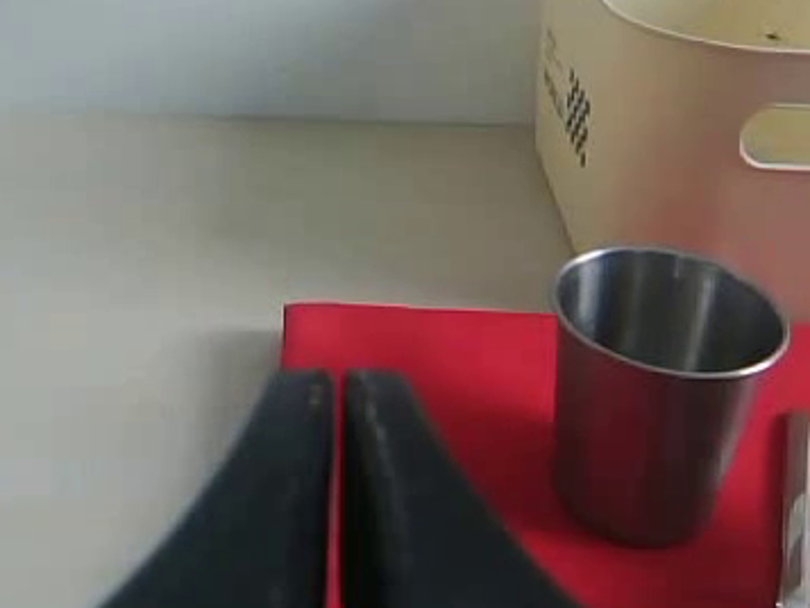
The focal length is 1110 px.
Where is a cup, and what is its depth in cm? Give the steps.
Position in the image: (670, 339)
Edges: (671, 250), (671, 543)
Apparent size = 543 − 250 = 293 px
True size ≈ 10.4 cm
Depth = focal length × true size / apparent size = 1110 × 10.4 / 293 = 39.4 cm
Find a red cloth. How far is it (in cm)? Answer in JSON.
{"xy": [695, 602], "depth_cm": 36.4}
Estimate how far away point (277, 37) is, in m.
0.69
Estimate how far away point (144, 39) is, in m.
0.69
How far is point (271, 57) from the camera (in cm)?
69.2
